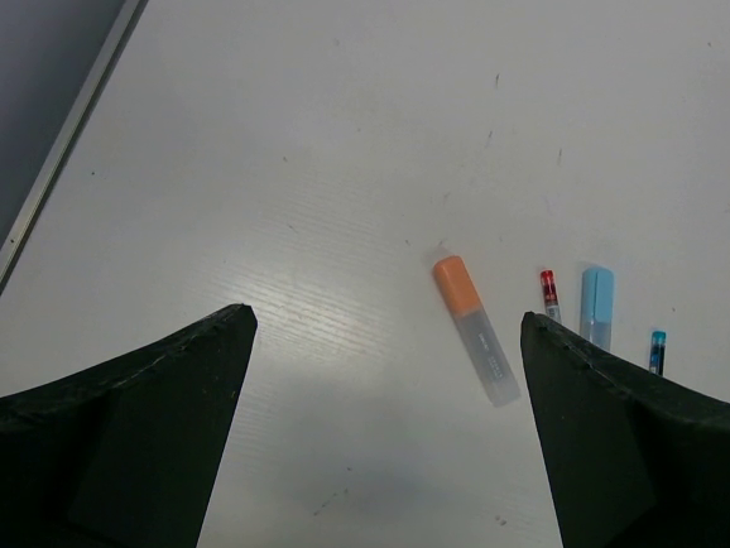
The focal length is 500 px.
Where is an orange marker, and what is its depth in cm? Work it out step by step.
Position in the image: (461, 298)
Edges: (444, 259), (506, 401)
Size in pixels = sqrt((506 - 444)^2 + (401 - 259)^2) = 155 px
Real size: about 11.8 cm
Distance from the camera = focal length * real size / size in pixels = 500 * 11.8 / 155 = 38.1 cm
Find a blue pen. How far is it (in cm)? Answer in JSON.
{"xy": [658, 339], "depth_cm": 40.0}
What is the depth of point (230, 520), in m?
0.334
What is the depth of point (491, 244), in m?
0.399
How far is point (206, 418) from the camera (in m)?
0.117
